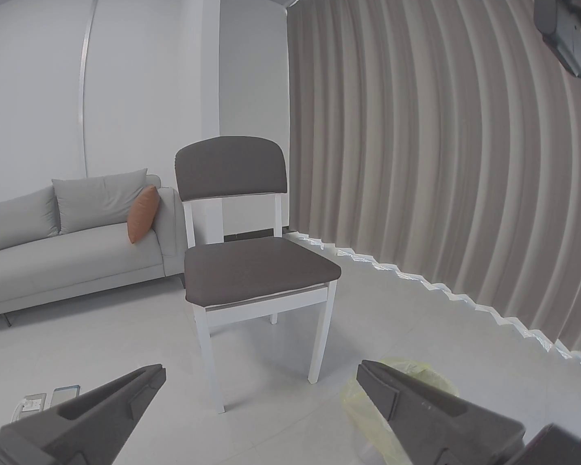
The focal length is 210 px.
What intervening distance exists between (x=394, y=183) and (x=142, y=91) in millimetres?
2209

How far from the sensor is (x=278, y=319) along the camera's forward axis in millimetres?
993

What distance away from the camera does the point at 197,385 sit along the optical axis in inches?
22.25

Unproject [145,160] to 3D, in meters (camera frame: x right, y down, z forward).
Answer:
(-1.220, -0.674, 1.538)

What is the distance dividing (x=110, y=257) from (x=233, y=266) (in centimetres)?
87.6

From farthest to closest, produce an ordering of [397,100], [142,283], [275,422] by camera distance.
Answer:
[397,100] > [142,283] > [275,422]

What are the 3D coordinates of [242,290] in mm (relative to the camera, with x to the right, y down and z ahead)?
(-97, 119, 414)

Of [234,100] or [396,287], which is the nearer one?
[396,287]

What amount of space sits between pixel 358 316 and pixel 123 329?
47.84 inches

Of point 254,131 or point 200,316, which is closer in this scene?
point 200,316

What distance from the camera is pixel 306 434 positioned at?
444 mm

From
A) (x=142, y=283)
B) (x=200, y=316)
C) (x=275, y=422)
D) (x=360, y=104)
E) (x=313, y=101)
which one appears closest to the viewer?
(x=200, y=316)

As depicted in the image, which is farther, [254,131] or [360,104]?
[254,131]

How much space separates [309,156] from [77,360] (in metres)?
2.499

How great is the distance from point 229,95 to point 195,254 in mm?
1950

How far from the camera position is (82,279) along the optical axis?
77.7 centimetres

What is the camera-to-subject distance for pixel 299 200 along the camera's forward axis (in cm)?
251.9

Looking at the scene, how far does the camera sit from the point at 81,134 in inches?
45.73

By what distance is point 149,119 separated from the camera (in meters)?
1.479

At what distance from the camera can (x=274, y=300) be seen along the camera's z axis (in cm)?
46.4

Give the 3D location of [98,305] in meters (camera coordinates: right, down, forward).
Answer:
(-1.171, 0.417, 0.908)

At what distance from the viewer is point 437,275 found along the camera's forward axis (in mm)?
1373

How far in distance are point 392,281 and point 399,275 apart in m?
0.151
